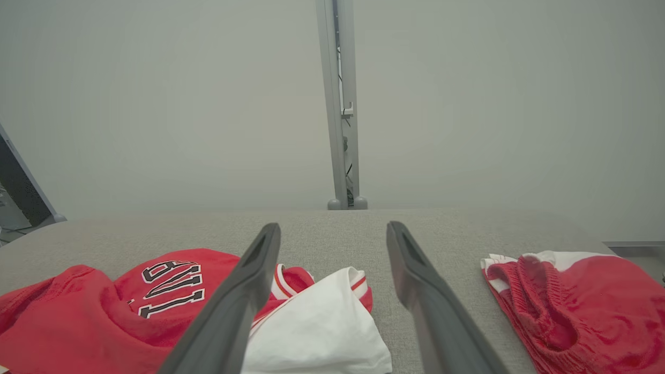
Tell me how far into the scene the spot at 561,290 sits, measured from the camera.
around 225 millimeters
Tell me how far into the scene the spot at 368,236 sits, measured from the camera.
around 378 millimeters
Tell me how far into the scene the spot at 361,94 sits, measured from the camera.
around 650 millimeters
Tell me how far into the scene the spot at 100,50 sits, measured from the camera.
around 644 millimeters
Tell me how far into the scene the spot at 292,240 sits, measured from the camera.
around 380 millimeters
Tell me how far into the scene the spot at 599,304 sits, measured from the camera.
around 215 millimeters
